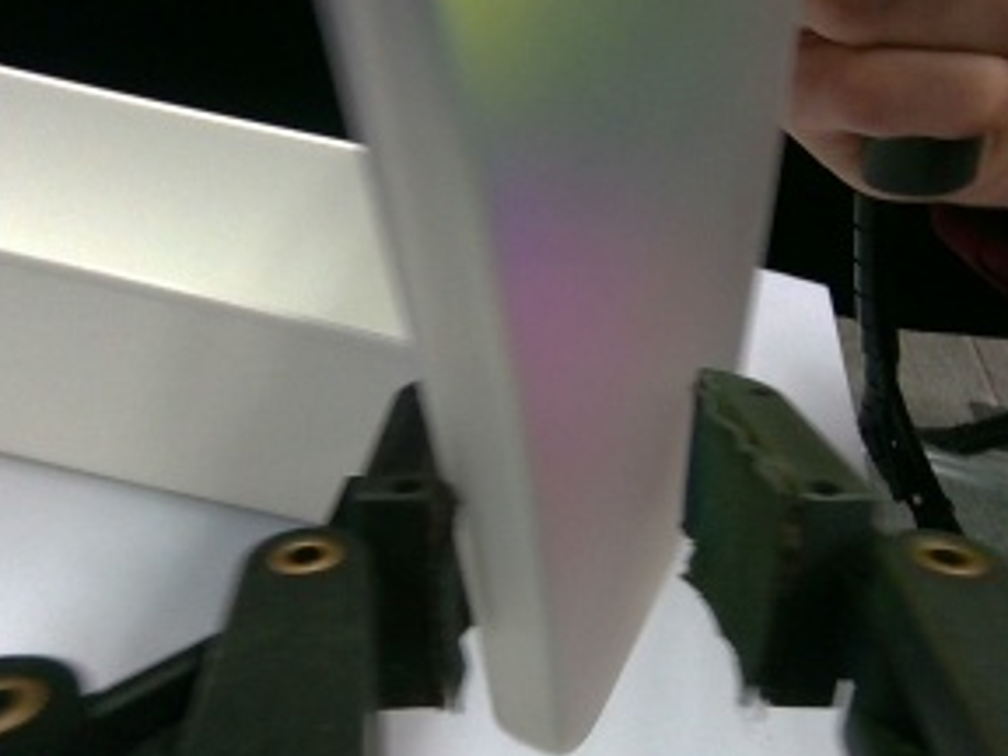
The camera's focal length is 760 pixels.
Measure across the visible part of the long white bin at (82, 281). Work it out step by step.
Physical size ≈ 12.4 cm
Edges: (35, 456), (116, 94)
Size in the image = √((116 - 35)² + (456 - 94)²) = 371 px
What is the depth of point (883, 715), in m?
0.069
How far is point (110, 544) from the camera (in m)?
0.242
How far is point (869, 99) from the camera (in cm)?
14.0
